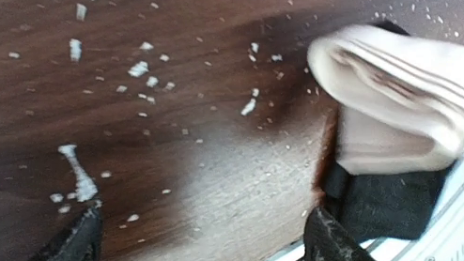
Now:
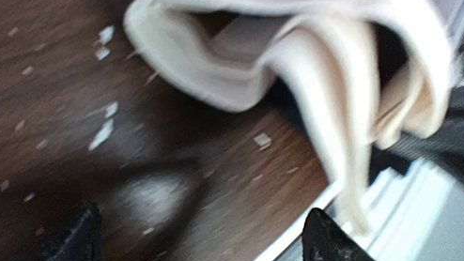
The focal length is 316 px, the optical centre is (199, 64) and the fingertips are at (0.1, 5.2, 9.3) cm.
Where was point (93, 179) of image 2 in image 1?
[240, 133]
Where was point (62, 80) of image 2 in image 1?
[228, 71]
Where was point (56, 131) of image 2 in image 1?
[222, 101]
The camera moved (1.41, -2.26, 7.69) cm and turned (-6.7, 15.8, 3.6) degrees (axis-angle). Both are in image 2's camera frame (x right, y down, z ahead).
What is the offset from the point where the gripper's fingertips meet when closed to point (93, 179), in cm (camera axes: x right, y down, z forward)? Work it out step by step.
In image 1: (240, 133)
Lens distortion: too large to triangulate
Estimated depth ~ 10.5 cm
Right of the camera ~ -3.8 cm
Down from the camera ~ 4.2 cm
From the fingertips = (right, down, depth) - fingertips = (-3.8, 4.2, 10.5) - (0.1, 5.2, 9.3) = (-3.9, -1.0, 1.2) cm
Between the fingers? maybe
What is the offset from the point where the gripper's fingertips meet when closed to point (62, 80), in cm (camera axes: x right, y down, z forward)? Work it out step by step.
In image 1: (228, 71)
Lens distortion: too large to triangulate
Estimated depth ~ 10.5 cm
Right of the camera ~ -4.9 cm
Down from the camera ~ 0.6 cm
From the fingertips = (right, down, depth) - fingertips = (-4.9, 0.6, 10.5) - (0.1, 5.2, 9.3) = (-5.0, -4.6, 1.2) cm
Between the fingers? no
